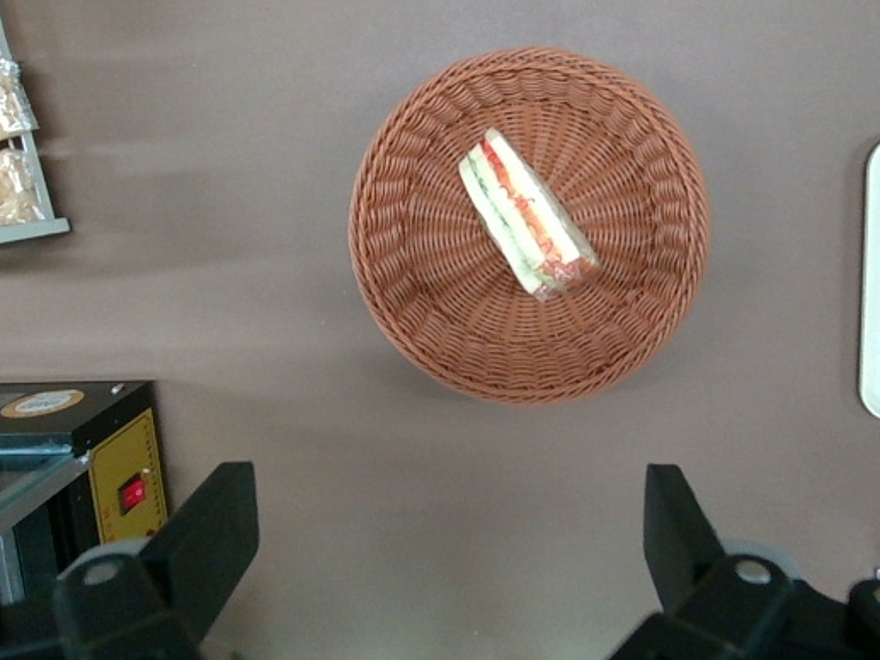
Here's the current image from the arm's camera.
<question>which direction should the robot hand go, and how much, to face the sandwich located at (525, 213) straight on
[A] left 29 millimetres, then down 34 millimetres
[B] right 29 millimetres, then down 34 millimetres
[C] right 29 millimetres, then up 34 millimetres
[D] left 29 millimetres, then up 34 millimetres</question>
<answer>C</answer>
<question>The sandwich located at (525, 213) — how far ahead of the fingertips along the approach axis?
[A] 330 millimetres
[B] 165 millimetres
[C] 234 millimetres</question>
<answer>A</answer>
